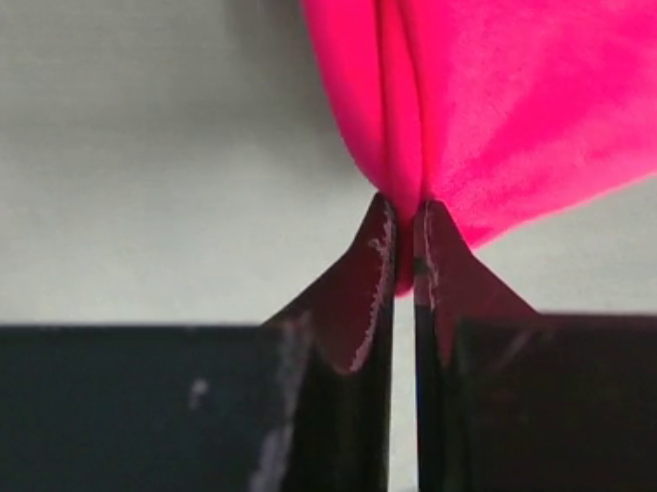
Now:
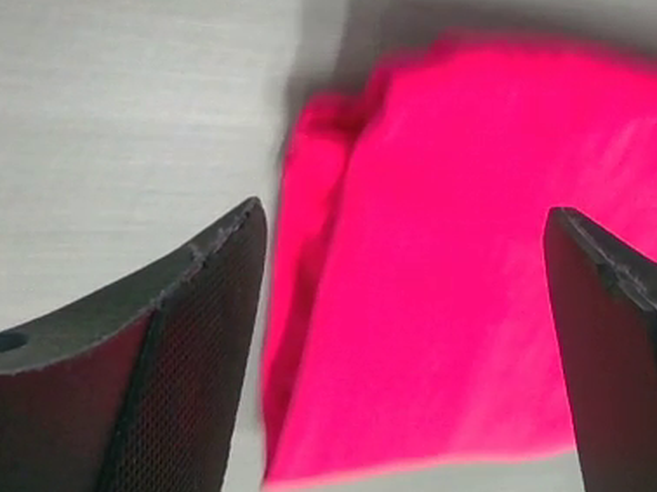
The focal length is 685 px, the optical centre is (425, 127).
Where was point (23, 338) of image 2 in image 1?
on the gripper
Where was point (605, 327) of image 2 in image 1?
on the gripper
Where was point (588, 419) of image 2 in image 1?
on the gripper
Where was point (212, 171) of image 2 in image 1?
out of view
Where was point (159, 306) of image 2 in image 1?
on the gripper
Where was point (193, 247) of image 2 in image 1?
on the gripper
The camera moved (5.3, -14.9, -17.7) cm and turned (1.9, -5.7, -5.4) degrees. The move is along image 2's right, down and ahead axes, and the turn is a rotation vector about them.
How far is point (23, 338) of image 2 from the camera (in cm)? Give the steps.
Same point in image 1: it moves with the camera, so can't triangulate
Estimated depth ~ 7.5 cm
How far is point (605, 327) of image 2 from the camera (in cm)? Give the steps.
Same point in image 1: it moves with the camera, so can't triangulate
Estimated depth ~ 10.1 cm
